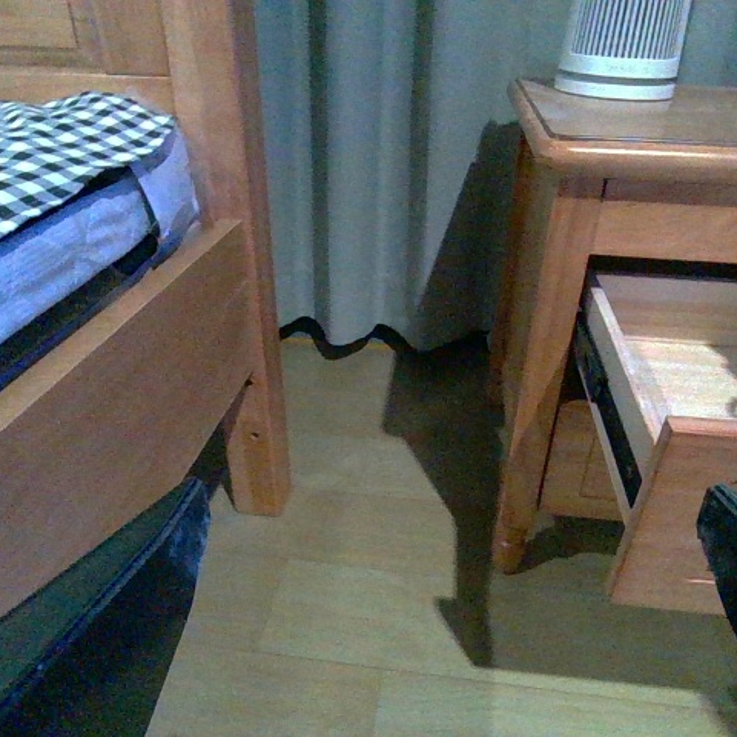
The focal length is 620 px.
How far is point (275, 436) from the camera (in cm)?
72.0
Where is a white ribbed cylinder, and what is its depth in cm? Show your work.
Location: (622, 45)
Edges: (562, 49), (680, 49)
Span in the image = 680 - 562 = 118 px
True span ≈ 11.9 cm
Depth = focal length · true span / span in the image = 620 · 11.9 / 118 = 62.5 cm
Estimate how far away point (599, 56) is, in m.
0.621
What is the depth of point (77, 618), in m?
0.067
